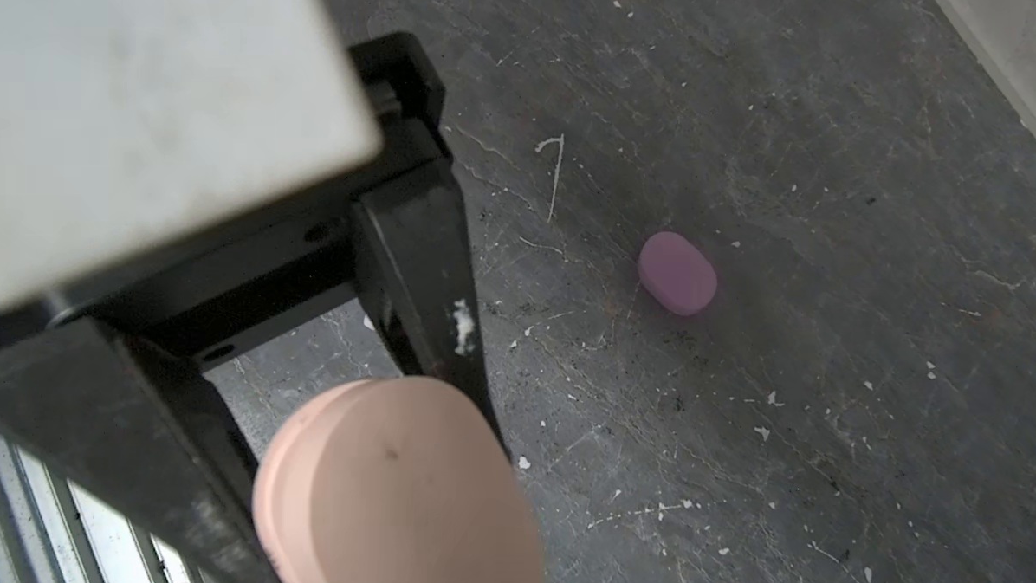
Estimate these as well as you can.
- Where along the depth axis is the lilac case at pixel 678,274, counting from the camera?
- 404 mm
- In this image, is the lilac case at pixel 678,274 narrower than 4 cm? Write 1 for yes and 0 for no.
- 0
